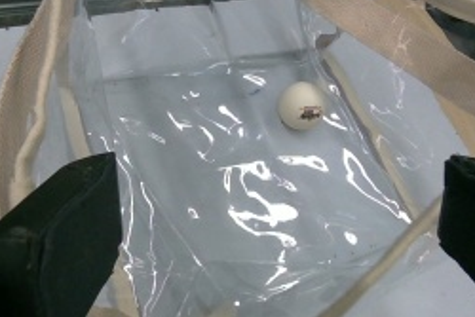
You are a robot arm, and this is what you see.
Down or up: in the picture, where is the white ball compared with the bag at column 278, row 213? Answer: Up.
Is the width of the white ball shorter than 20 mm? Yes or no? Answer: No.
